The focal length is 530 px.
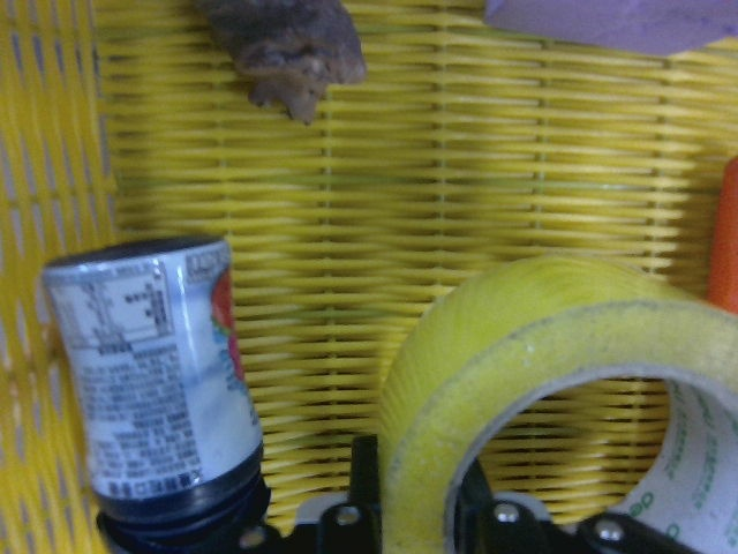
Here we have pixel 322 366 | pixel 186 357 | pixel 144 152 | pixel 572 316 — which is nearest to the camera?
pixel 572 316

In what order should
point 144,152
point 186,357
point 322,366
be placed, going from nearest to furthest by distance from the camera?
point 186,357 < point 144,152 < point 322,366

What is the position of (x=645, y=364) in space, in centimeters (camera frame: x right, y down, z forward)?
(6.0, 2.0, 11.8)

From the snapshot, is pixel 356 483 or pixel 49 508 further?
pixel 49 508

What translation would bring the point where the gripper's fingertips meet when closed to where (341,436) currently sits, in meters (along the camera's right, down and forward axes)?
(-0.023, 0.000, 0.035)

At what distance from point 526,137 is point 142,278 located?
124 mm

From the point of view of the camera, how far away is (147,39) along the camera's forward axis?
0.159 meters

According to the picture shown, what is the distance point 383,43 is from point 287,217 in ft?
0.204

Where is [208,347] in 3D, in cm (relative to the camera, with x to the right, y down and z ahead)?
(-4.5, 2.0, 14.2)

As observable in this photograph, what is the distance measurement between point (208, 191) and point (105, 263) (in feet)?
0.168

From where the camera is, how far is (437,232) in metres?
0.181

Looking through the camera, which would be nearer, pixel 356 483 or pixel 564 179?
pixel 356 483

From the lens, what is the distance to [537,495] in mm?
205

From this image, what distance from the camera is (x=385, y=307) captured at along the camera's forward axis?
185 millimetres

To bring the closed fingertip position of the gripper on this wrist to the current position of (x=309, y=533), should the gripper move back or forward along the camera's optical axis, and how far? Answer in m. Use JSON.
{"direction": "back", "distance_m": 0.047}

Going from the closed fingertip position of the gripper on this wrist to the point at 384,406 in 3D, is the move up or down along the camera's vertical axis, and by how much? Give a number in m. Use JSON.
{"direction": "up", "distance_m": 0.021}

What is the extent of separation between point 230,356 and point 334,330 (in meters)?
0.044

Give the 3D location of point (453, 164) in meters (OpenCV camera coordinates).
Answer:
(0.026, -0.036, 0.175)

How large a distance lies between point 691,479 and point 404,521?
0.318ft

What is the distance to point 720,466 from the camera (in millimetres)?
152

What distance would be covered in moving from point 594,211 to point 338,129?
9.0 cm

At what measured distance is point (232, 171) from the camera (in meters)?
0.170

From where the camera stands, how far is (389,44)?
164 millimetres

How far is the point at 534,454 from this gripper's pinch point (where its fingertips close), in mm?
65

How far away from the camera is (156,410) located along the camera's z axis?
5.34 inches

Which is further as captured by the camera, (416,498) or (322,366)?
(322,366)

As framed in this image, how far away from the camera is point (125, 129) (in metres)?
0.165
